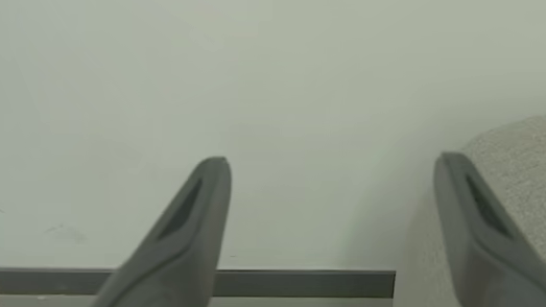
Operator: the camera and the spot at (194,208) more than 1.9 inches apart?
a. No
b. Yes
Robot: b
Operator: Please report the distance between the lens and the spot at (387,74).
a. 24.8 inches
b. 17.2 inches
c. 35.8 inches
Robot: b
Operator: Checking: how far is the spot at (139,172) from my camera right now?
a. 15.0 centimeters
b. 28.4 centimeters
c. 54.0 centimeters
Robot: c
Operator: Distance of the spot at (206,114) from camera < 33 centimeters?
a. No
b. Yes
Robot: a
